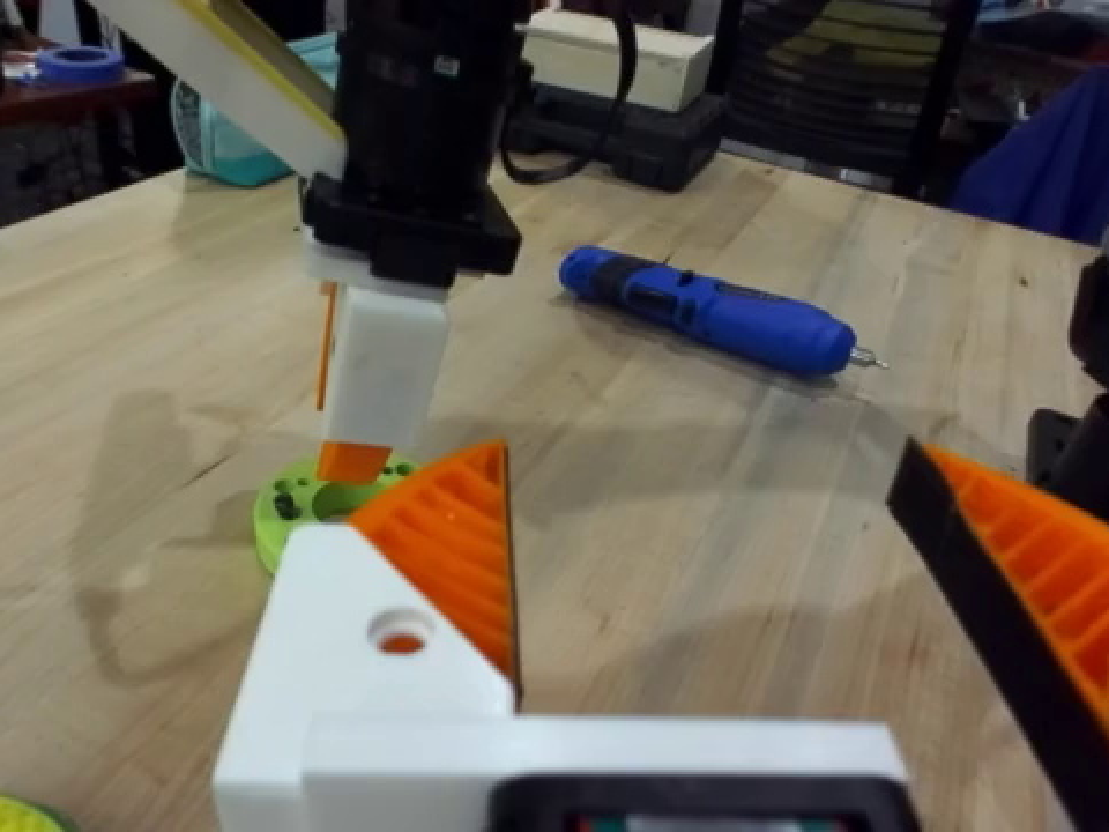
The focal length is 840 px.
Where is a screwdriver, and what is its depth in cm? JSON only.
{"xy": [715, 310], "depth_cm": 57.3}
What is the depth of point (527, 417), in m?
0.499
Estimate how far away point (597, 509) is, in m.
0.439
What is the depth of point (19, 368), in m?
0.488
